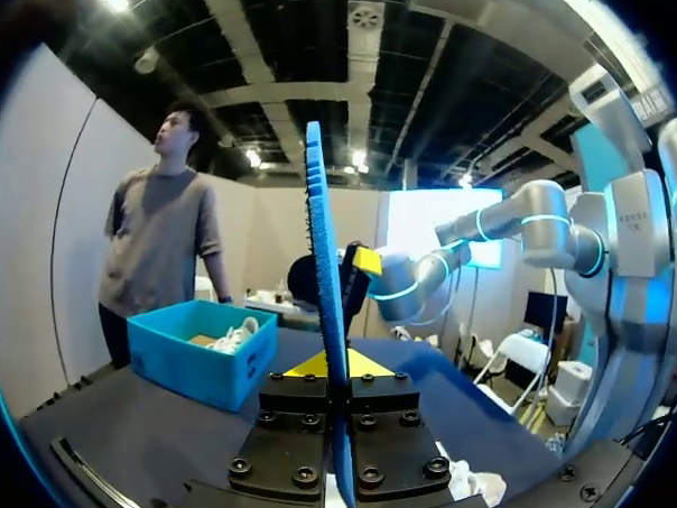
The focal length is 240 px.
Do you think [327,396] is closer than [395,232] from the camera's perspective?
Yes

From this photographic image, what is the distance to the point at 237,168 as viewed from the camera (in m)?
6.067

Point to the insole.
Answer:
[325, 323]

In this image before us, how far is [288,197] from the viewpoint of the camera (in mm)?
2582

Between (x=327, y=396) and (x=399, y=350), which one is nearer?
(x=327, y=396)

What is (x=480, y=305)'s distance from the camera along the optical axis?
82.98 inches

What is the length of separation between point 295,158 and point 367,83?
308.9 centimetres

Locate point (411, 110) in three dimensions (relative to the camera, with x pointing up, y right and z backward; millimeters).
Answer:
(2804, 1419, -3852)

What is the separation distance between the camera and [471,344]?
5.404ft

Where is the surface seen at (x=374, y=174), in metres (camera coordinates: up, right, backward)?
(2.160, 0.983, -6.132)

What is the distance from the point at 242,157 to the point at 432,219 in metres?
6.069

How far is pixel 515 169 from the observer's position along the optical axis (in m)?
4.445

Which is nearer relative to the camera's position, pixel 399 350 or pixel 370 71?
pixel 399 350

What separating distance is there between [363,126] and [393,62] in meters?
1.821

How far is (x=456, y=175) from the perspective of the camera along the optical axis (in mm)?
5488

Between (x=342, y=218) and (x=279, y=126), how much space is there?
3.638 m

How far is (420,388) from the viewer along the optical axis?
1.859 feet

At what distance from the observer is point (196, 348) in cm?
36.2
